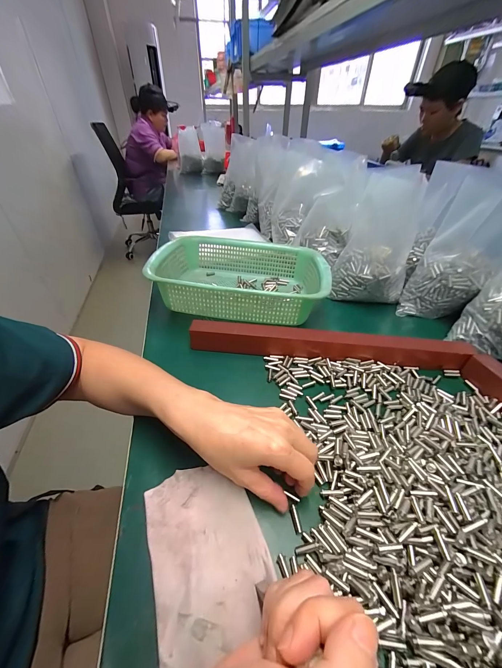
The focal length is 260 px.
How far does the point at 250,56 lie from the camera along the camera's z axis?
1.149m

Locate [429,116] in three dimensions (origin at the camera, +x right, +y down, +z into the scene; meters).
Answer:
(0.761, -0.930, 1.125)

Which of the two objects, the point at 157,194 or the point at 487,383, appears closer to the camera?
the point at 487,383

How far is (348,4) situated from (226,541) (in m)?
0.957

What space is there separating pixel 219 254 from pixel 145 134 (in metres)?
2.025

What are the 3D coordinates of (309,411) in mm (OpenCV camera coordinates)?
(70, 93, 317)

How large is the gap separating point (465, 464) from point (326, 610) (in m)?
0.224

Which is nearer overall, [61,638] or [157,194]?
[61,638]

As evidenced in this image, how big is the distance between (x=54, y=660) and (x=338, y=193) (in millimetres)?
735

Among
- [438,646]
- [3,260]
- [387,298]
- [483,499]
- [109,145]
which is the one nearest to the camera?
[438,646]

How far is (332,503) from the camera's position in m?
0.236

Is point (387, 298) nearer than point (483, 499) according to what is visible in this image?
No

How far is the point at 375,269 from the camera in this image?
0.475m

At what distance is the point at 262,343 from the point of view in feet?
1.262

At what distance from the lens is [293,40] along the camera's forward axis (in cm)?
78.0

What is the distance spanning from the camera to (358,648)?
0.105 metres

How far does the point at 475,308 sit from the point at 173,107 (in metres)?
2.363

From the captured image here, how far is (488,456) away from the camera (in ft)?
0.896

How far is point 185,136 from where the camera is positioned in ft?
4.732

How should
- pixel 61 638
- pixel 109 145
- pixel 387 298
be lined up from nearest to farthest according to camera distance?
1. pixel 61 638
2. pixel 387 298
3. pixel 109 145

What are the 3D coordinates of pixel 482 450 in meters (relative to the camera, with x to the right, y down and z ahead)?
(0.243, 0.123, 0.277)

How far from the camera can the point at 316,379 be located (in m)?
0.360

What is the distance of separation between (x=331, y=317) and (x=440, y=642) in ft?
1.471
